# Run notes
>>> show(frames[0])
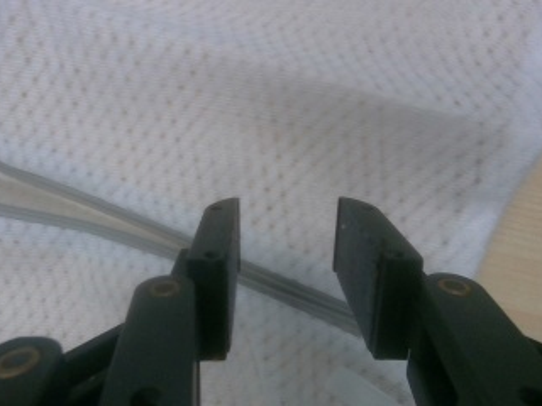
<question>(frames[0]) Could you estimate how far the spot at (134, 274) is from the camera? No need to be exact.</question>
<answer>16 cm.</answer>
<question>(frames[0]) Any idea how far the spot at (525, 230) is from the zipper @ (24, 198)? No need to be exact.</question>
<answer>21 cm.</answer>
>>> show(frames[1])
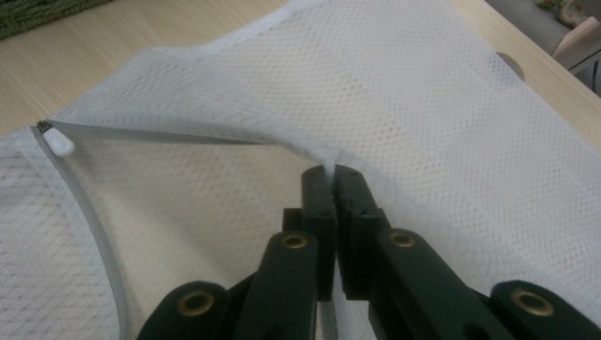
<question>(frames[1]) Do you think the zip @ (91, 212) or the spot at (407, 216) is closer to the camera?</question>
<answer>The zip @ (91, 212).</answer>
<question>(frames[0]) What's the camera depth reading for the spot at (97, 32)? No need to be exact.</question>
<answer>16 cm.</answer>
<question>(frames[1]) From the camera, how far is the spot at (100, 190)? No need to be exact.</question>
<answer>19 cm.</answer>
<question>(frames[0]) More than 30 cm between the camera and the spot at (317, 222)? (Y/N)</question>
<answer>N.</answer>
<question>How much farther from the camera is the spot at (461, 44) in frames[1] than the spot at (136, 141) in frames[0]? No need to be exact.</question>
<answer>17 cm.</answer>
